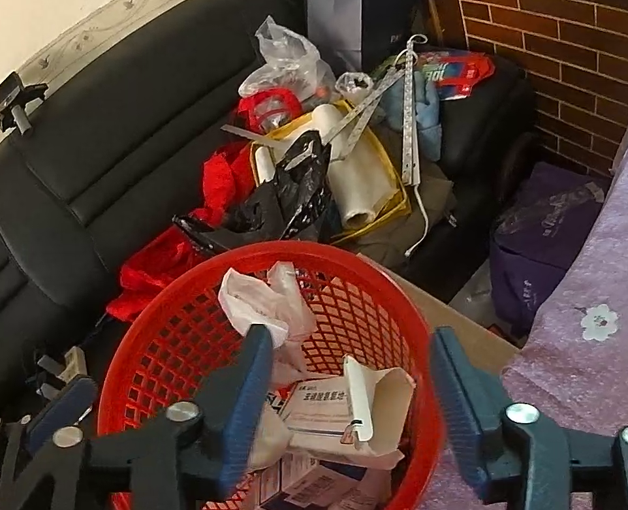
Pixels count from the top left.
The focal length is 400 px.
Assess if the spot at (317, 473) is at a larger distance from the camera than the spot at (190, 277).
no
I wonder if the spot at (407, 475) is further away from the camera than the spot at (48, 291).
no
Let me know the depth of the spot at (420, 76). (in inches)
32.5 inches
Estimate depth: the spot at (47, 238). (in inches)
32.1 inches
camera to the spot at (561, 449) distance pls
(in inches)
2.4 inches
